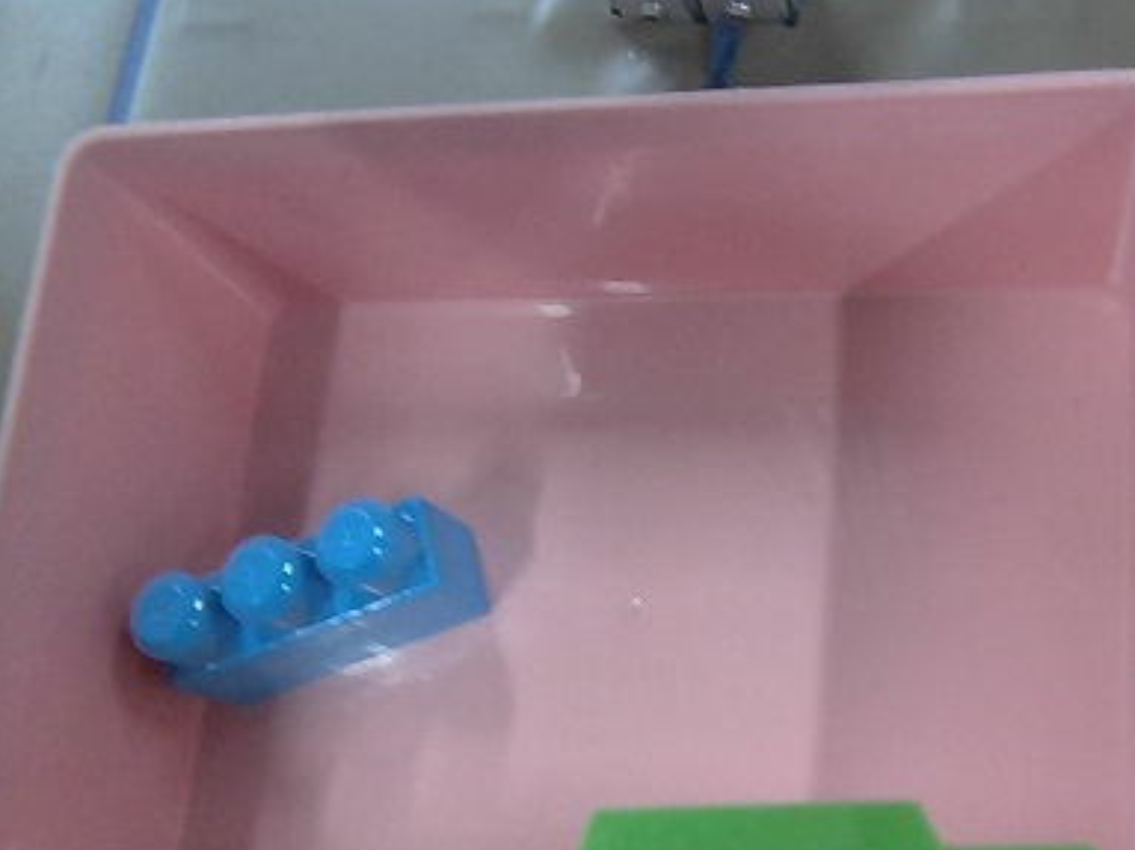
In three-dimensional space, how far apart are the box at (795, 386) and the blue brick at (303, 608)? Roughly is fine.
0.17 metres

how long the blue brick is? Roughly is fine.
0.10 metres

